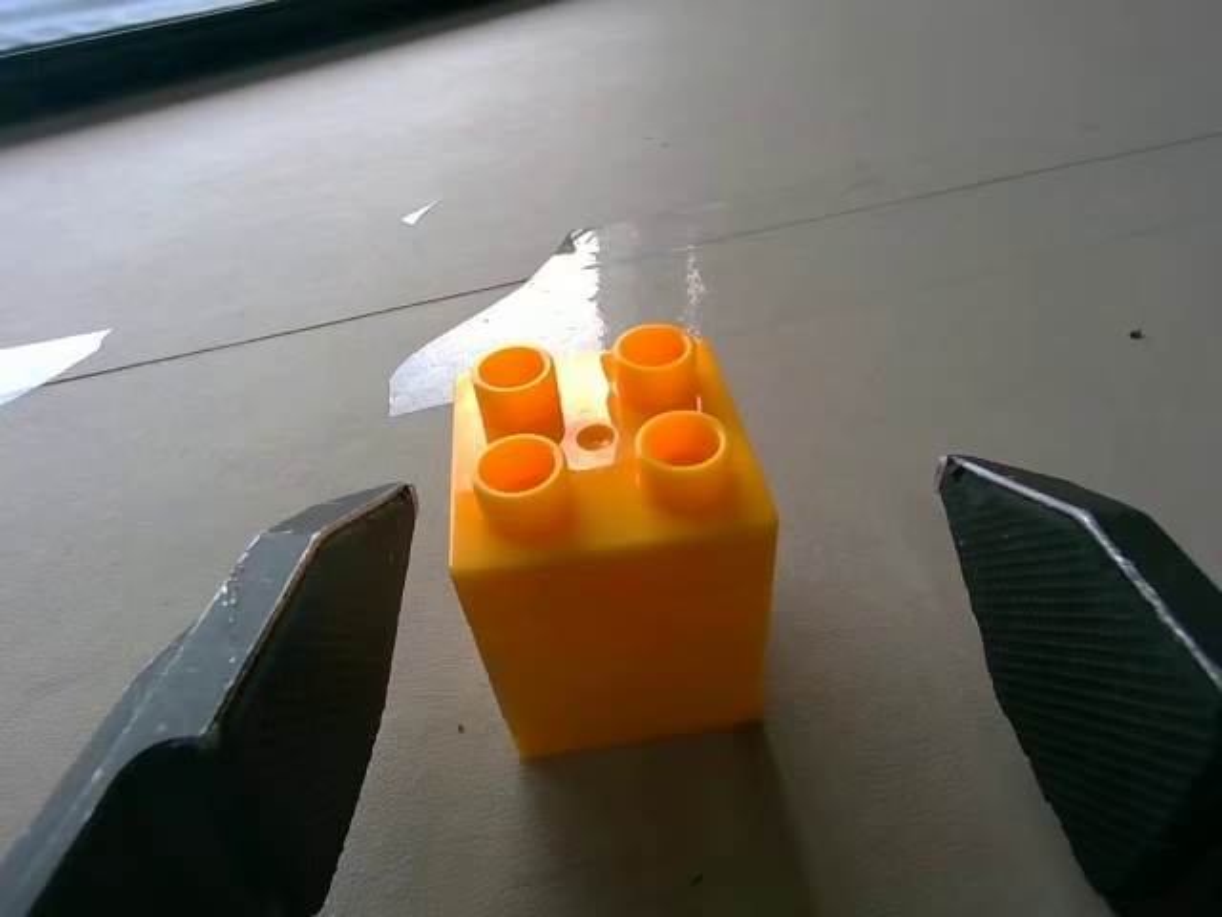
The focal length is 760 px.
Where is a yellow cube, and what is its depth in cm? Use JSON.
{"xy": [613, 514], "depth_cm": 7.7}
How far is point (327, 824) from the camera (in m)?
0.074
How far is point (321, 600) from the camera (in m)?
0.073
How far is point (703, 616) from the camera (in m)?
0.083
